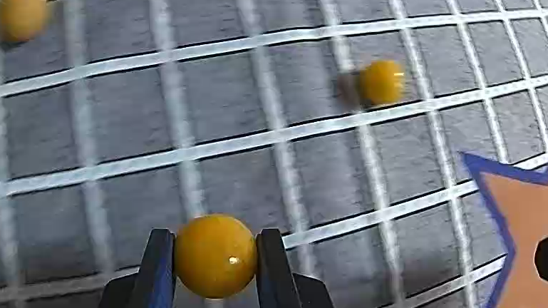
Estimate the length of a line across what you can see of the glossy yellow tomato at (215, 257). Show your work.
Real span ≈ 2.3 cm
Edge pixels: (215, 214), (215, 299)
Span in pixels = 299 - 214 = 85 px
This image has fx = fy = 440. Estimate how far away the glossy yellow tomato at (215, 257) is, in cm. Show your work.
Depth = focal length * real span / span in pixels = 440 * 2.3 / 85 = 11.9 cm
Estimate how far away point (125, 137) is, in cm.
17.5
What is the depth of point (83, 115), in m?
0.175
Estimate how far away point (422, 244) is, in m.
0.175
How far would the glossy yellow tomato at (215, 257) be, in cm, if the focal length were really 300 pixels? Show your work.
Depth = focal length * real span / span in pixels = 300 * 2.3 / 85 = 8.1 cm
